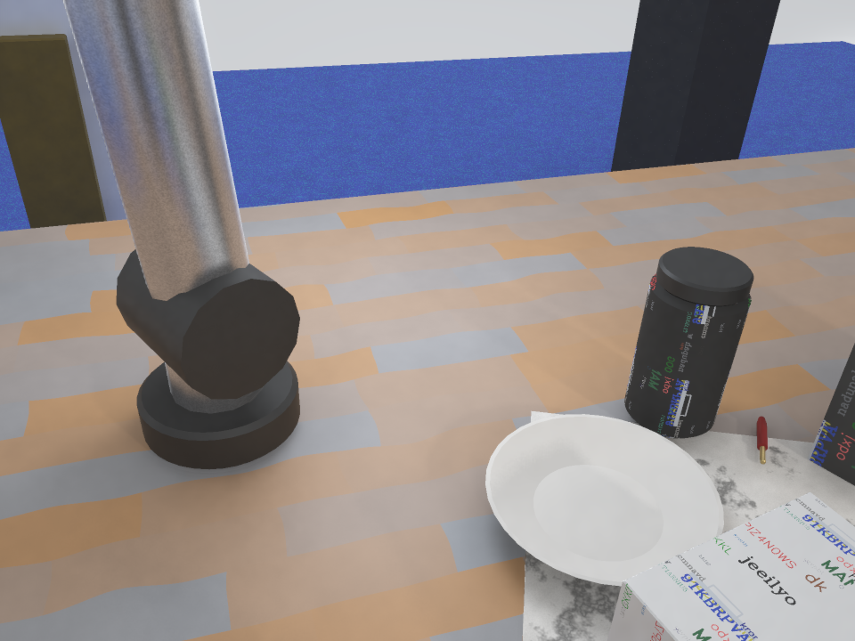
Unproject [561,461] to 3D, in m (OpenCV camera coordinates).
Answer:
(0.098, 0.104, 0.551)

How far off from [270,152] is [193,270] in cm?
296.1

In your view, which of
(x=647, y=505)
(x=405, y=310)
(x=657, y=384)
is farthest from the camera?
(x=405, y=310)

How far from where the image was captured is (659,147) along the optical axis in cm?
273.8

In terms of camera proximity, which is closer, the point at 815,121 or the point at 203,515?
the point at 203,515

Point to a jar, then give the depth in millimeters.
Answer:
[688, 340], 532 millimeters

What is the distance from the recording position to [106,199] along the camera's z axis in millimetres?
1970

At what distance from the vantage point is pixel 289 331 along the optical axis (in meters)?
0.53

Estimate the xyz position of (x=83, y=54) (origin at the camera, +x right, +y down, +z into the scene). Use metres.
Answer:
(-0.187, -0.144, 0.408)

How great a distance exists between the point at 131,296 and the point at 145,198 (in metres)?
0.10

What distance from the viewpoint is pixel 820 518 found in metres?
0.40

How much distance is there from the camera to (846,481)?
552 mm

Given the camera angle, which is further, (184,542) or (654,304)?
(654,304)

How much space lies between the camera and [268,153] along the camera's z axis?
10.803 feet

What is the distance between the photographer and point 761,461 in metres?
0.56

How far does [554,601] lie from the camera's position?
0.46 meters

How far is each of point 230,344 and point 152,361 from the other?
0.19 meters

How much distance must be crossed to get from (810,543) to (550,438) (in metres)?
0.20
